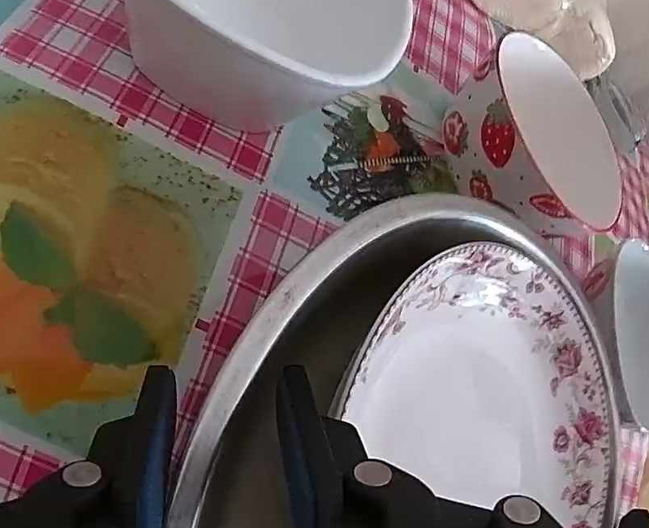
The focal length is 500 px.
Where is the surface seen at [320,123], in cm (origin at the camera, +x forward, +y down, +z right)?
(22.4, -6.4, 0.0)

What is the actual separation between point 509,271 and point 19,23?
221mm

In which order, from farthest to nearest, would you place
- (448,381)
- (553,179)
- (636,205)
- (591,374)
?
(636,205) > (553,179) > (591,374) > (448,381)

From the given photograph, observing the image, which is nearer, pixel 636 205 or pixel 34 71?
pixel 34 71

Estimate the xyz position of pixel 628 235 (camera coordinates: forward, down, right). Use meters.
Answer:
(0.371, -0.022, 0.265)

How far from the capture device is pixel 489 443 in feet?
0.661

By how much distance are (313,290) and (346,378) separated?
0.025 m

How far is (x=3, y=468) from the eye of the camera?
12.2 centimetres

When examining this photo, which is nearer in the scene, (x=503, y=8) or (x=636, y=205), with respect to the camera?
(x=503, y=8)

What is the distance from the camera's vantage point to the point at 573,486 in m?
0.207

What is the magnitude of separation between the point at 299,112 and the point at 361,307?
0.082m

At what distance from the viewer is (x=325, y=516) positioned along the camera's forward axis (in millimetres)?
76

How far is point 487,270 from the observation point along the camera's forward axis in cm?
18.0

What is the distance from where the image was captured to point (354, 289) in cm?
14.0

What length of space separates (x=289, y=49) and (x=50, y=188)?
0.131 metres

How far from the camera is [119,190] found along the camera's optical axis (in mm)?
166

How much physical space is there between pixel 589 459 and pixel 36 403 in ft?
0.789

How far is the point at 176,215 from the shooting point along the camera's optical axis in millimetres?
176

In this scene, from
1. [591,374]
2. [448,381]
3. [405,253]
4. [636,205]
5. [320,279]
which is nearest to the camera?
[320,279]

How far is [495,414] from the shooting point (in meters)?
0.203

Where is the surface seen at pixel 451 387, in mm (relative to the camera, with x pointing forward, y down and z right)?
(189, 48, 51)

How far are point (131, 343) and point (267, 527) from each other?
0.253 ft

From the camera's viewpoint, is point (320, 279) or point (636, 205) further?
point (636, 205)
